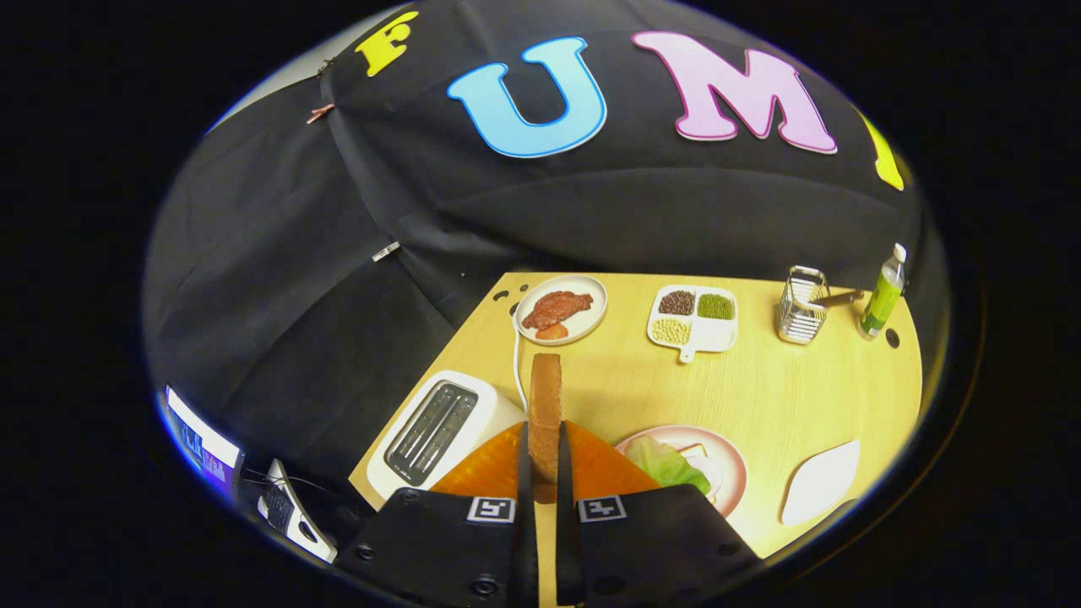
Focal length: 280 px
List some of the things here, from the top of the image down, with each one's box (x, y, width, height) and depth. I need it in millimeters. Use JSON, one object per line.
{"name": "white round plate", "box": [514, 275, 93, 71], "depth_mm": 549}
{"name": "white divided tray", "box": [647, 285, 91, 78], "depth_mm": 409}
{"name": "cooked meat", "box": [522, 291, 71, 39], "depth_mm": 587}
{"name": "white toaster", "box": [367, 371, 159, 130], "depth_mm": 275}
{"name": "pink plate", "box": [616, 425, 131, 92], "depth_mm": 238}
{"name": "green lettuce leaf", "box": [625, 436, 85, 59], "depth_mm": 255}

